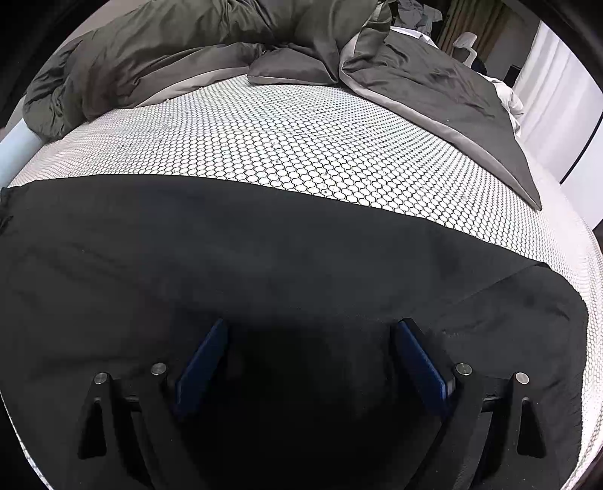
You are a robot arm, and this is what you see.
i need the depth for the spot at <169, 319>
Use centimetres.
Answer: 11.0 centimetres
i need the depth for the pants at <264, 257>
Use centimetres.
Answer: 14.0 centimetres
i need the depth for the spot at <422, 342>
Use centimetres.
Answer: 8.7 centimetres
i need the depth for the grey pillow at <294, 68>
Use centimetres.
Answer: 34.3 centimetres
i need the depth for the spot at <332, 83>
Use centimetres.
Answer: 37.7 centimetres
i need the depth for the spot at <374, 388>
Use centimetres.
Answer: 10.2 centimetres
